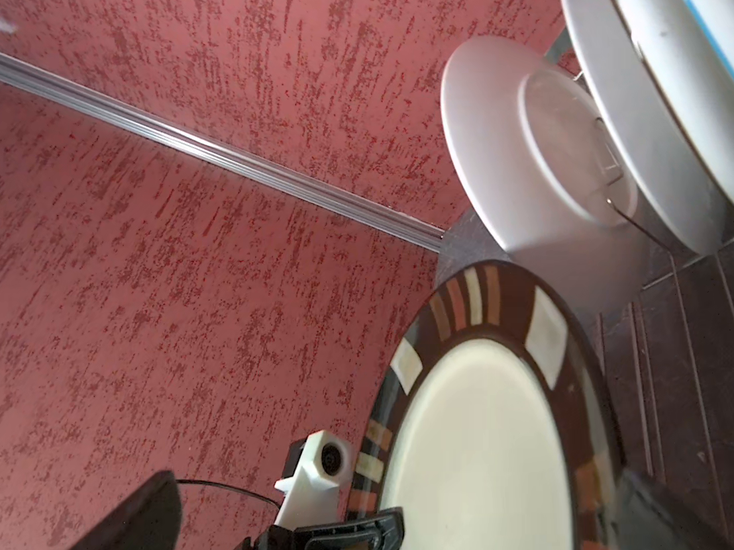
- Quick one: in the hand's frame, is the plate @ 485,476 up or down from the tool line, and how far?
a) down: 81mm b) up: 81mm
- a)
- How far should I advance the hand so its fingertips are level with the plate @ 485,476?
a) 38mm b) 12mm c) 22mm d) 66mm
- d)
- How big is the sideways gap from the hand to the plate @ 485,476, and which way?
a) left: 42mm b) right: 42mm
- b)
